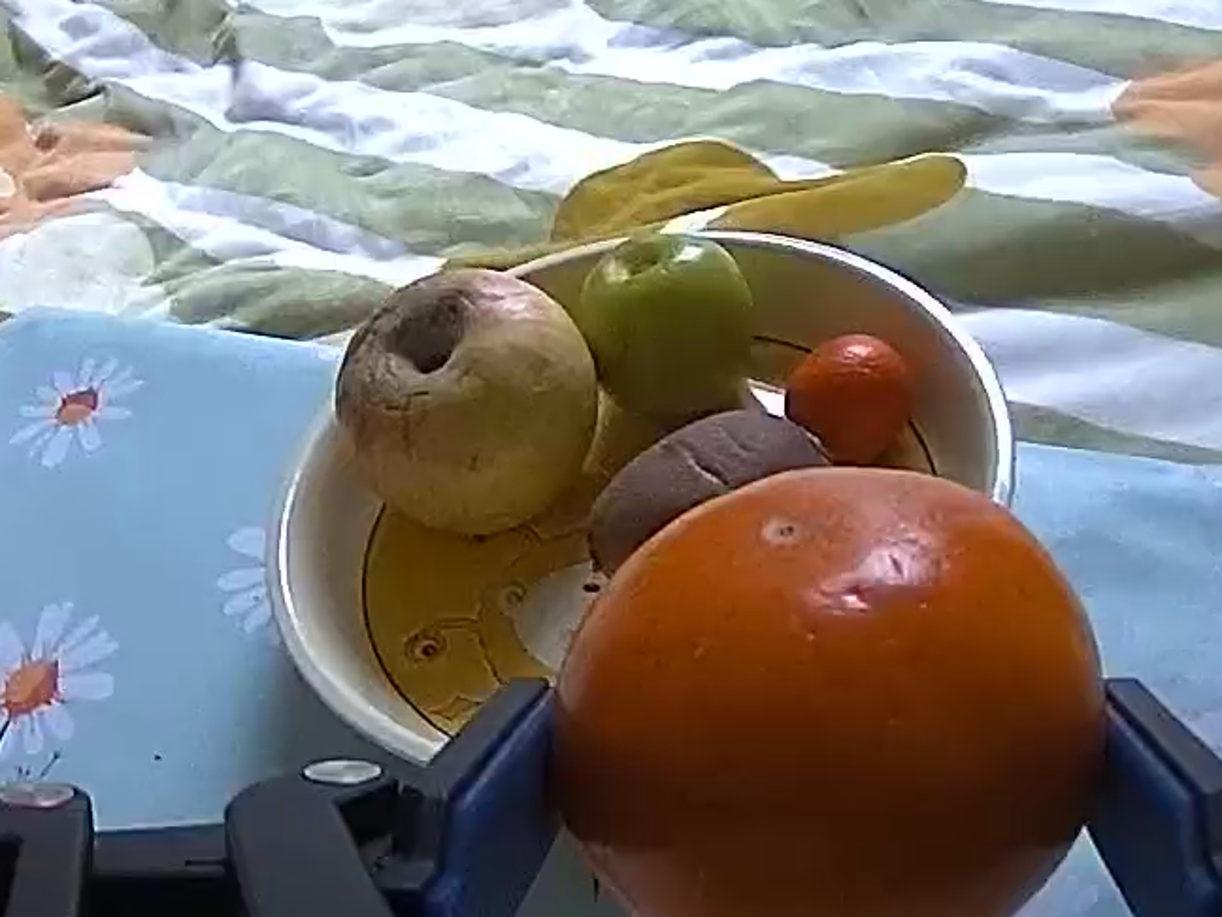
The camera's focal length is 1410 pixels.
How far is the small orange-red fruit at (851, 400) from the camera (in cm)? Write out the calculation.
Real size ≈ 3.5 cm
Edges: (785, 400), (913, 400)
Apparent size = 913 - 785 = 128 px
Distance = focal length * real size / apparent size = 1410 * 3.5 / 128 = 38.6 cm
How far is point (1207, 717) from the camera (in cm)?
32.9
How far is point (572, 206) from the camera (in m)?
0.864
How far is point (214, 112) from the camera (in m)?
1.036
